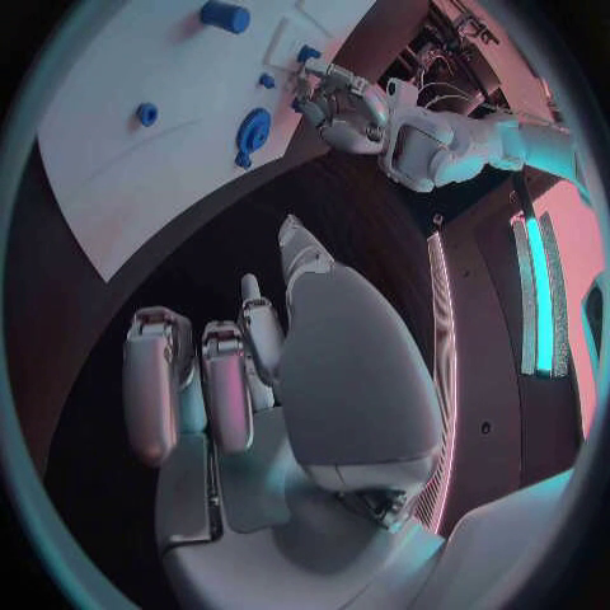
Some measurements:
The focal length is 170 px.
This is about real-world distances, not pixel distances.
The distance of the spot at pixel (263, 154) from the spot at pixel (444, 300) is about 211.5 cm.
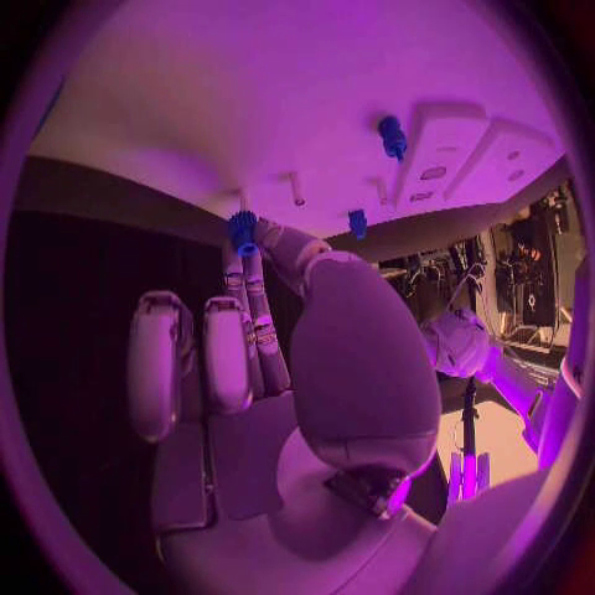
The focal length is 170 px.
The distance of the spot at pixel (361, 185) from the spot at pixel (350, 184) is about 1.2 cm.
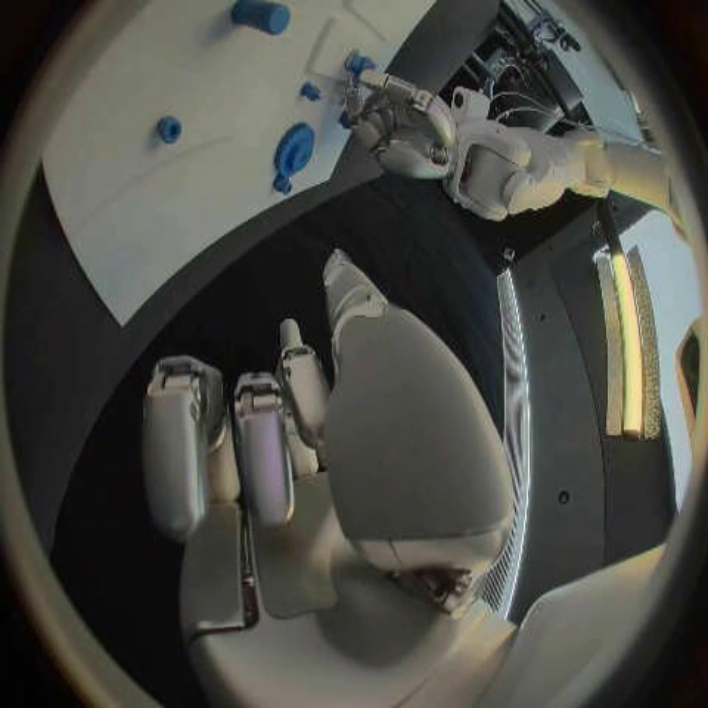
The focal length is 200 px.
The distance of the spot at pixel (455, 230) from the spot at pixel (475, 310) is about 78.8 cm.
